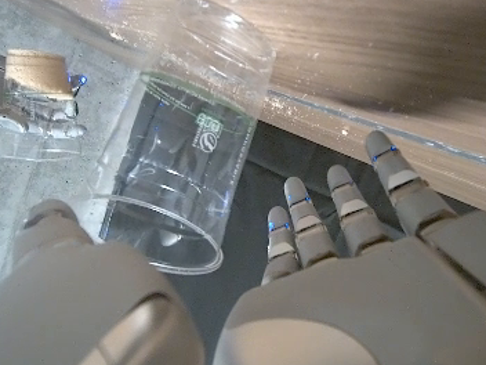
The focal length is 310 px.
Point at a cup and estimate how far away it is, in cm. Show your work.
Location: (162, 183)
Edge pixels: (125, 106), (243, 162)
Size in the image = √((243 − 125)² + (162 − 106)²) = 131 px
Actual size ≈ 6.9 cm
Depth = focal length × actual size ÷ size in the image = 310 × 6.9 ÷ 131 = 16.3 cm
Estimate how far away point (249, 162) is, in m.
0.69
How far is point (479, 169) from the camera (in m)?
0.23
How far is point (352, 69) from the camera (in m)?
0.16
